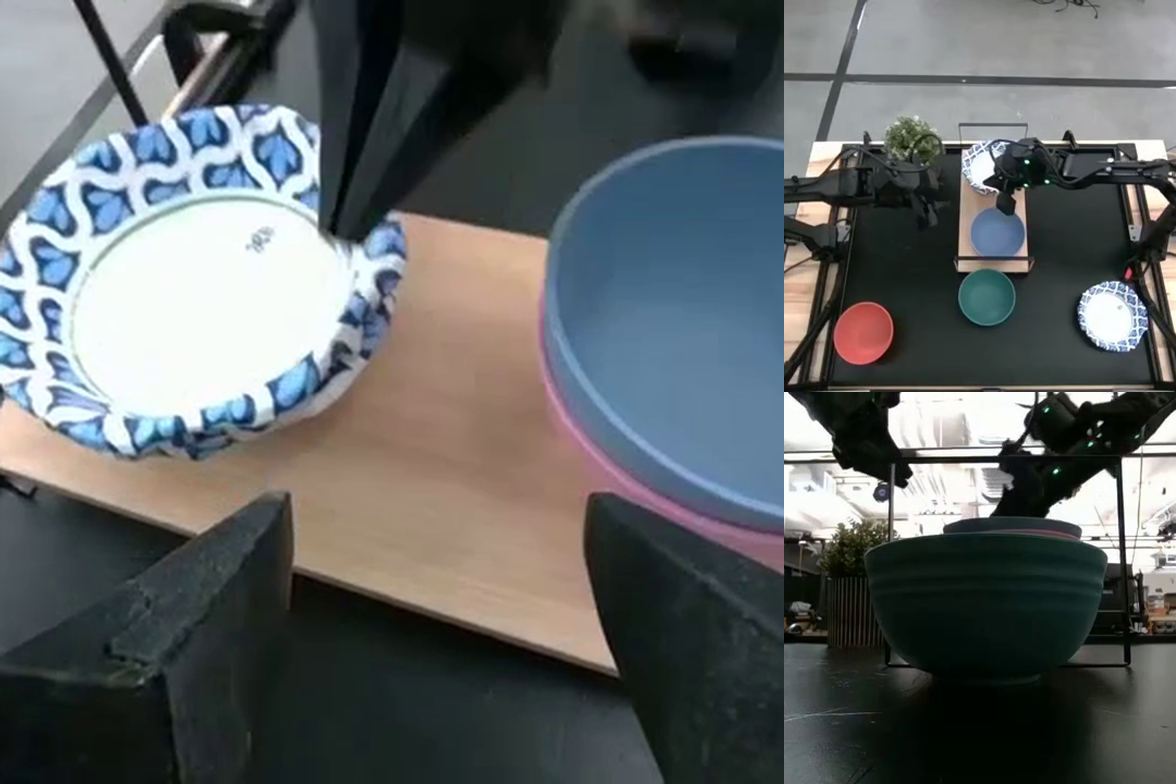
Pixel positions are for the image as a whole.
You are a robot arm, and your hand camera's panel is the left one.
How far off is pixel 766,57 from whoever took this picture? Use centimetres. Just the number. 17.4
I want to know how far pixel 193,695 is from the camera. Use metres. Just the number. 0.064
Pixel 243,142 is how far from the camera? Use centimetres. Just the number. 34.3
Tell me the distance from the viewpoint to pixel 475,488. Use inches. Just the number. 12.0
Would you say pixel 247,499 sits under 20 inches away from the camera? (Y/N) Y.
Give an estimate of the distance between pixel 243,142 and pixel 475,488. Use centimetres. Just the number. 20.0
